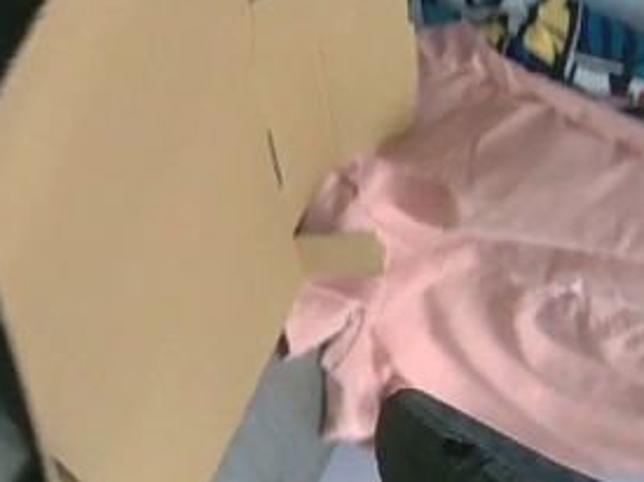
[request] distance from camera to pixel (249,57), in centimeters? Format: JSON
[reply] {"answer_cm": 55.4}
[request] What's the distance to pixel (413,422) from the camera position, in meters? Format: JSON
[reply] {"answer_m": 0.134}
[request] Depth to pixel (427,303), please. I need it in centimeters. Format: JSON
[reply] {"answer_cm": 96.3}
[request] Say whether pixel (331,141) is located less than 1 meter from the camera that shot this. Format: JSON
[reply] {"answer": true}
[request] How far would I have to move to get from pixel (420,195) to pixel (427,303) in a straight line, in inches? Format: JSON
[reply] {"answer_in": 7.9}
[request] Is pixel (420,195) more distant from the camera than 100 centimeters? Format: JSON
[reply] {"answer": false}
